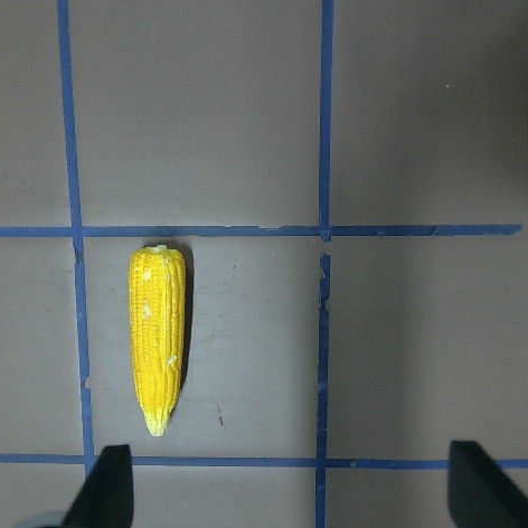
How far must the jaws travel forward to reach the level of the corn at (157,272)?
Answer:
approximately 30.9 cm
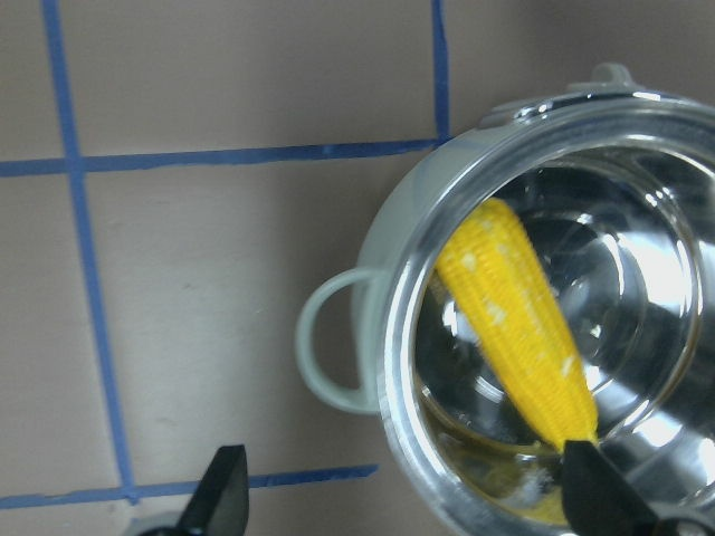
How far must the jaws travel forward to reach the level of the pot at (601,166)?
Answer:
approximately 20.1 cm
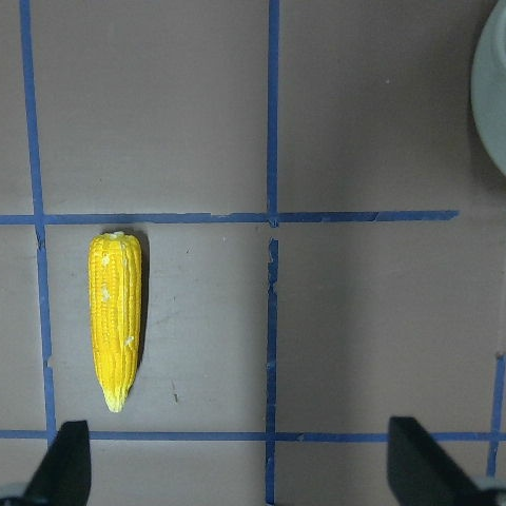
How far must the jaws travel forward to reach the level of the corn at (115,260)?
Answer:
approximately 30.9 cm
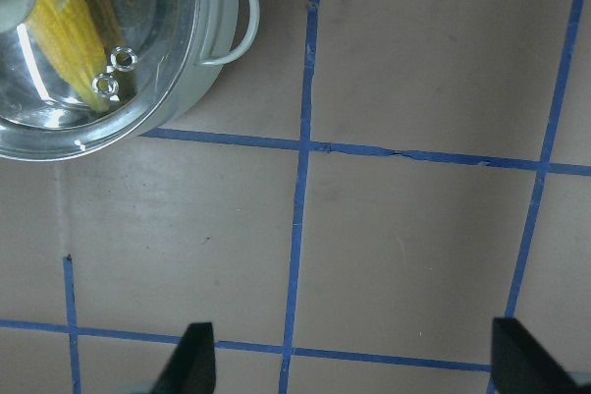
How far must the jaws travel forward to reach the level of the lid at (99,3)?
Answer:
approximately 24.0 cm
